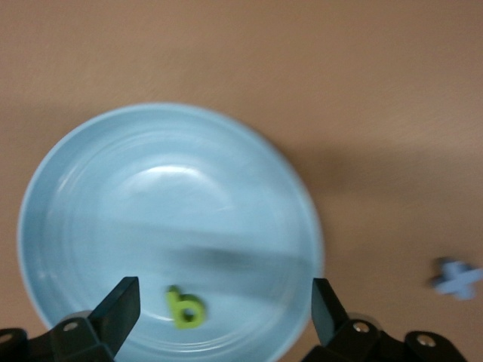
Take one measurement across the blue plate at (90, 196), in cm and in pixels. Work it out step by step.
Actual size ~ 19.5 cm
Opposite edges: (18, 233), (320, 233)
Apparent size = 320 - 18 = 302 px
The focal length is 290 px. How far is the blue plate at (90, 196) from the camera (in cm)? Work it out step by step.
Distance from the camera = focal length * actual size / apparent size = 290 * 19.5 / 302 = 18.7 cm
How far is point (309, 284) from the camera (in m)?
0.187
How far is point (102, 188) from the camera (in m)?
0.204
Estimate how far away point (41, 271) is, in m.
0.202
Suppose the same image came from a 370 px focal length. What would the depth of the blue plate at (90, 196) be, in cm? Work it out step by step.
Distance from the camera = focal length * actual size / apparent size = 370 * 19.5 / 302 = 23.9 cm
